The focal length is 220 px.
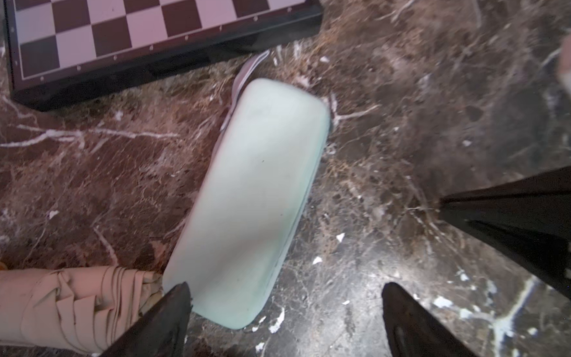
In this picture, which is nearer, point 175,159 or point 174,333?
point 174,333

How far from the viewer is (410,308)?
78 mm

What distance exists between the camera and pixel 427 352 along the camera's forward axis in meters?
0.070

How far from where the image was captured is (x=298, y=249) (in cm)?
20.0

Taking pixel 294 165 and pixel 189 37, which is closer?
pixel 294 165

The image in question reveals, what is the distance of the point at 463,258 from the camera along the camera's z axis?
7.90 inches

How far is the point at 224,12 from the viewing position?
0.194 metres

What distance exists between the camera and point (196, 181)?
0.676 ft

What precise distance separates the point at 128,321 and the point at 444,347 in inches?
7.32

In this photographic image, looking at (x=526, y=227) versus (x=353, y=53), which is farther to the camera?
(x=353, y=53)

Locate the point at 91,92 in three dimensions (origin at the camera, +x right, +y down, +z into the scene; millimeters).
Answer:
(-185, -77, 202)

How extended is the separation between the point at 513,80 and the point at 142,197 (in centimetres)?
38.3

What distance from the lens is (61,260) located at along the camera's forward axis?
0.646ft

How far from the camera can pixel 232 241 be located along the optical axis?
15.6cm

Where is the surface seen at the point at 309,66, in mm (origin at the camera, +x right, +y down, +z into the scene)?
(24, -109, 221)

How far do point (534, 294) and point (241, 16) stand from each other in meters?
0.349

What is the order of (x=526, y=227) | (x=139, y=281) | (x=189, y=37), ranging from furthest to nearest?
1. (x=189, y=37)
2. (x=139, y=281)
3. (x=526, y=227)

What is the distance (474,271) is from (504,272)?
26 millimetres

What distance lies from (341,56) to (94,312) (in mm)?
289

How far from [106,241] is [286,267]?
16.5 cm

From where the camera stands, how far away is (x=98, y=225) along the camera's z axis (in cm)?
20.1

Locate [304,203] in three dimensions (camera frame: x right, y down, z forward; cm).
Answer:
(1.4, 1.7, 16.8)

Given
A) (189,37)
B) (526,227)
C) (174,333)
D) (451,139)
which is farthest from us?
(451,139)
